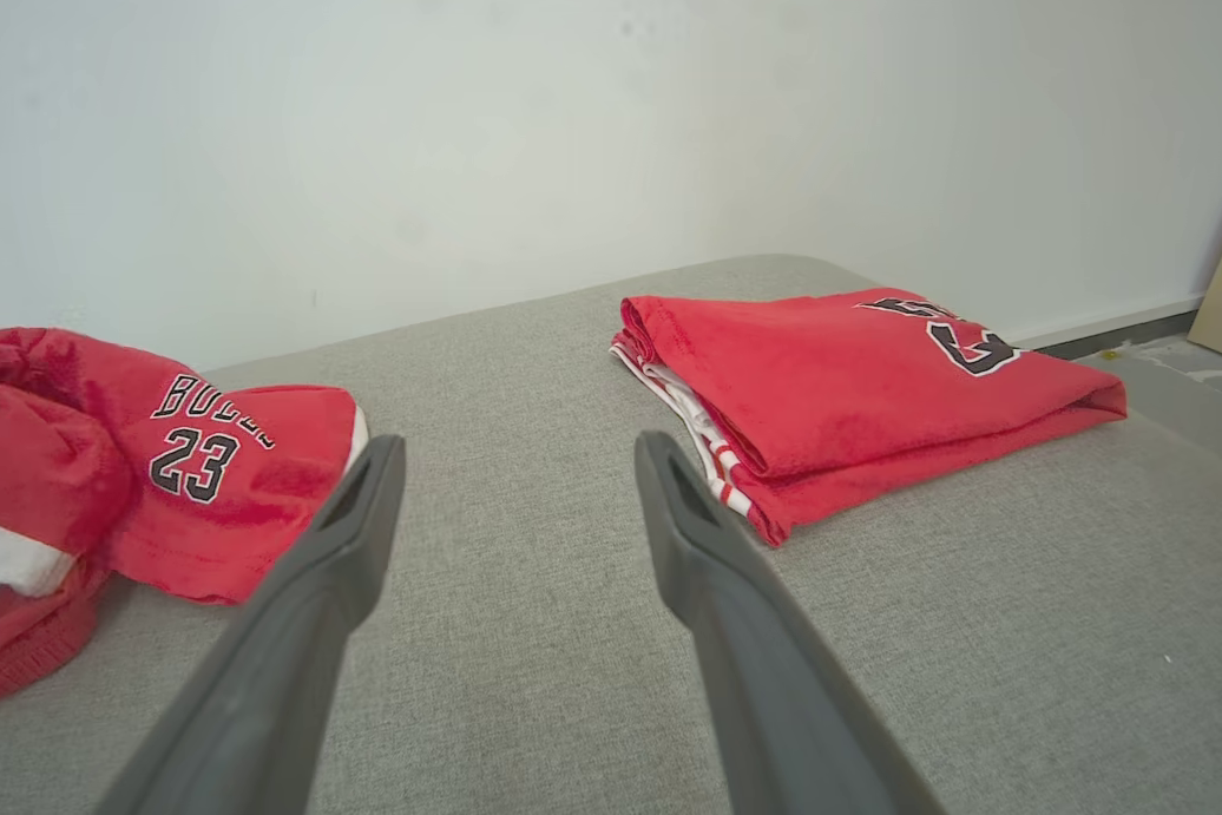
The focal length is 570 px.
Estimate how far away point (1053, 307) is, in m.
0.821
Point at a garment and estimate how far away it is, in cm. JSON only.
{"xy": [846, 394], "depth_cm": 26.7}
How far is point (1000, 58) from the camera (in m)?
0.639
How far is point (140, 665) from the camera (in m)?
0.232
